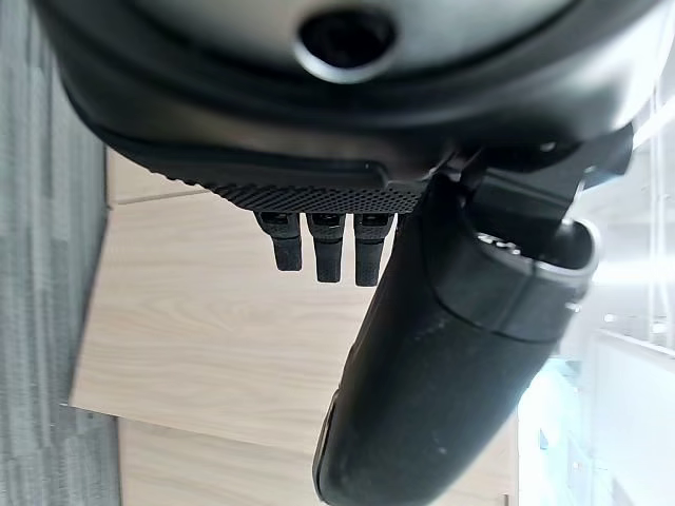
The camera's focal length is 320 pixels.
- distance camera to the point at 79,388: 721 millimetres
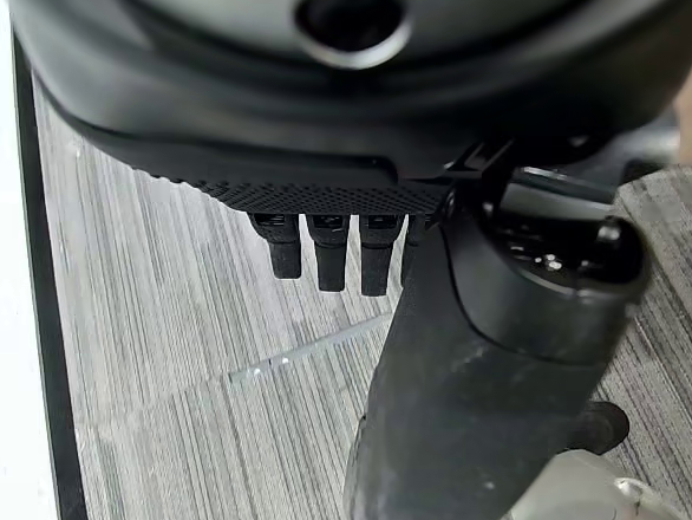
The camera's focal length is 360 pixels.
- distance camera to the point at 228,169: 67 millimetres
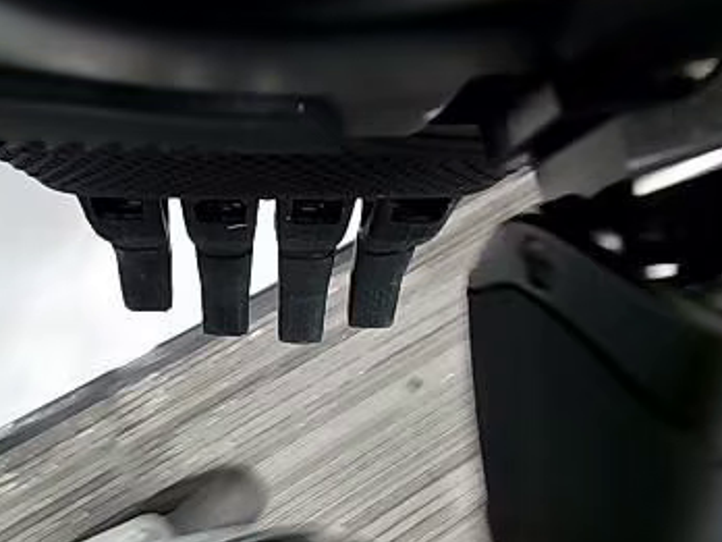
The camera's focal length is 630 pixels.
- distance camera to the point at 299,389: 605 millimetres
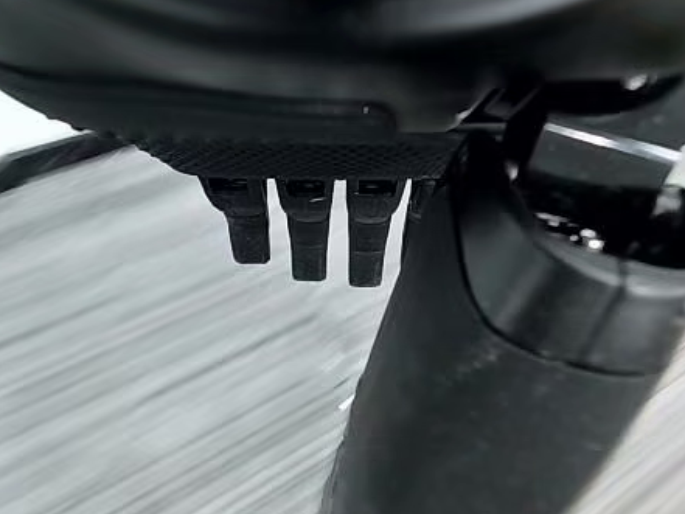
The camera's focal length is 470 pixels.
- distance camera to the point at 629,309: 54 millimetres
